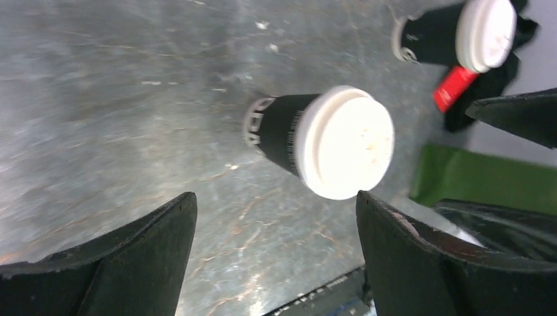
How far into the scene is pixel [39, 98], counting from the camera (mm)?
202 millimeters
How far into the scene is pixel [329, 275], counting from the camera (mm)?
461 millimeters
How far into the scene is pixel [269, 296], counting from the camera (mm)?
391 millimeters
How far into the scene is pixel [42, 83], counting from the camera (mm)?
202 millimeters
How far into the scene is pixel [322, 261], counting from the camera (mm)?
442 millimeters
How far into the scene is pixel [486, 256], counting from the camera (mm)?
71 millimeters
